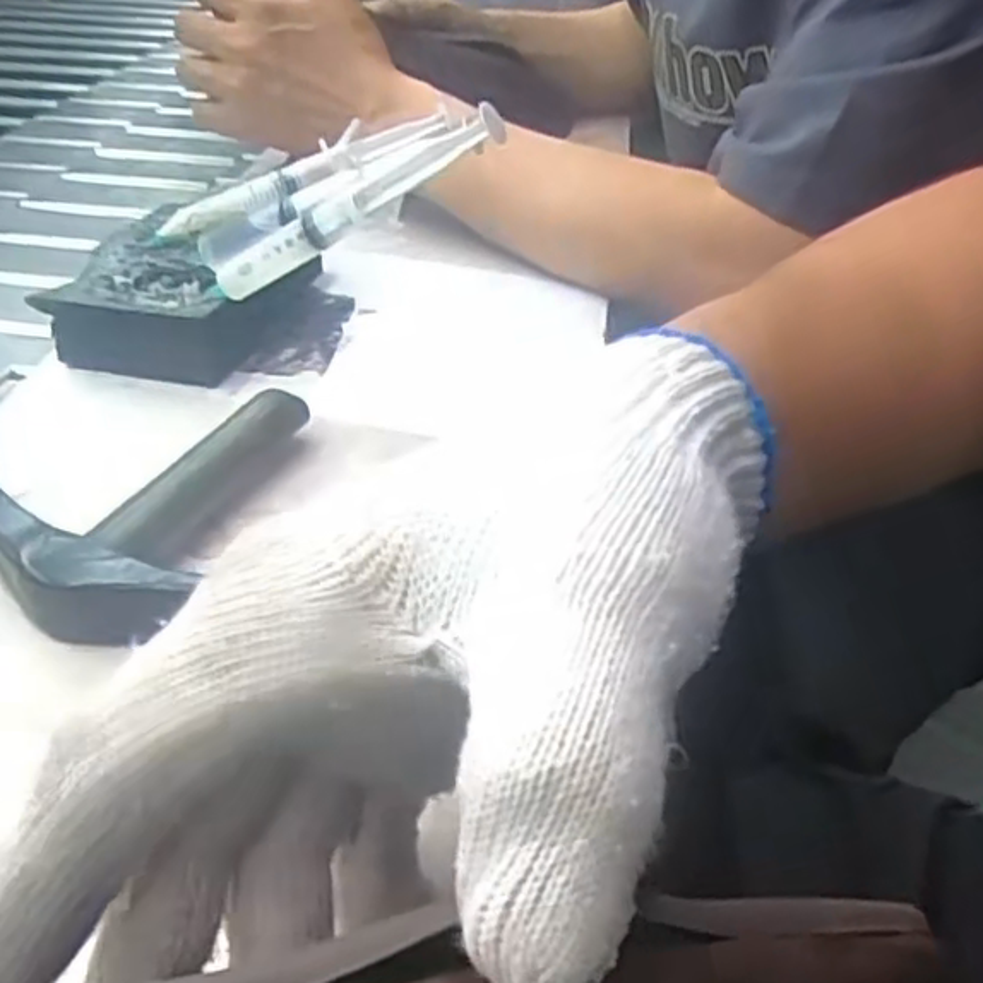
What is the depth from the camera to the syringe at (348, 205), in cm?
41.3
